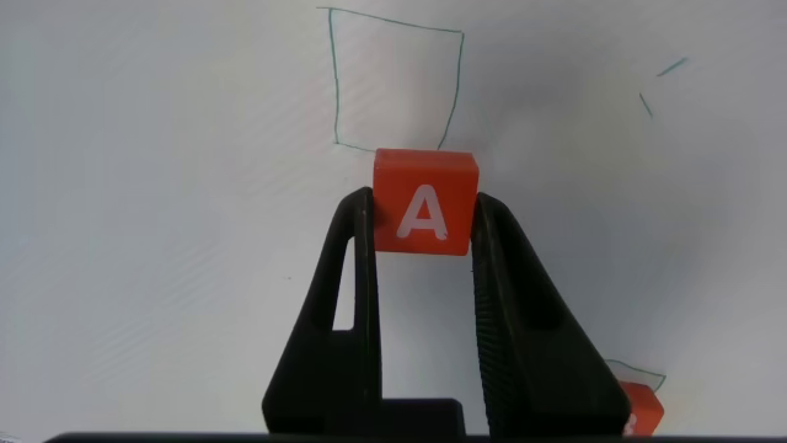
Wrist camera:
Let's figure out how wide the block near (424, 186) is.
About 29 mm across.
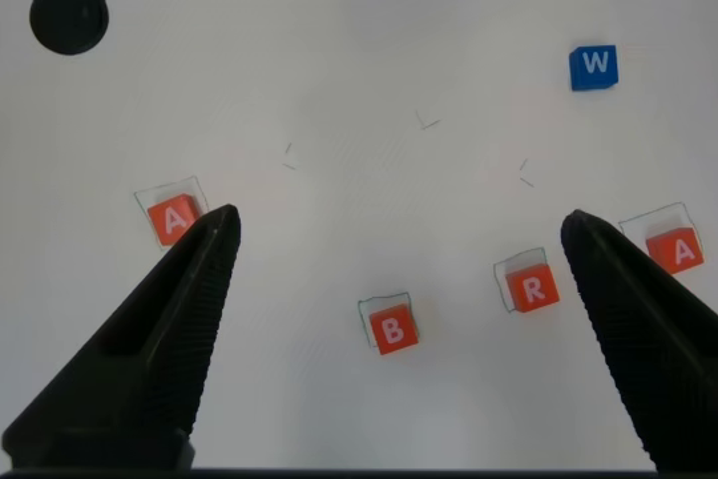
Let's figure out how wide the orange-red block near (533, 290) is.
About 33 mm across.
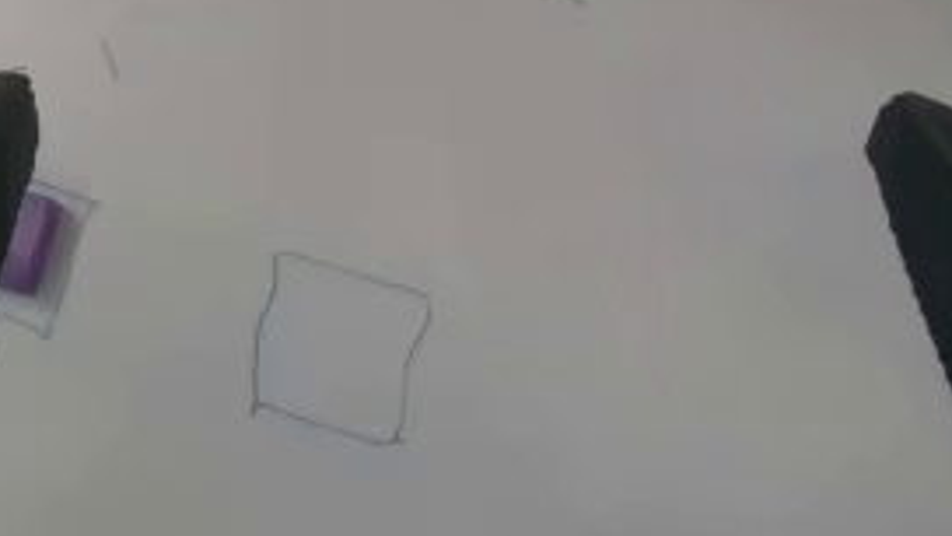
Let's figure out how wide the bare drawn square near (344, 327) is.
About 47 mm across.
